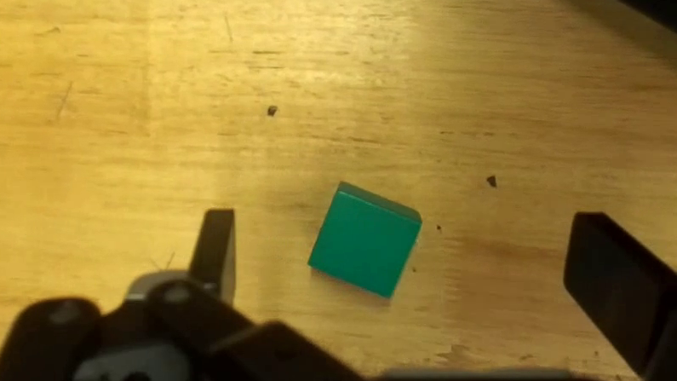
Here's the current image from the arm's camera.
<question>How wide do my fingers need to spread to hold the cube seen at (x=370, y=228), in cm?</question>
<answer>Around 3.3 centimeters across.</answer>
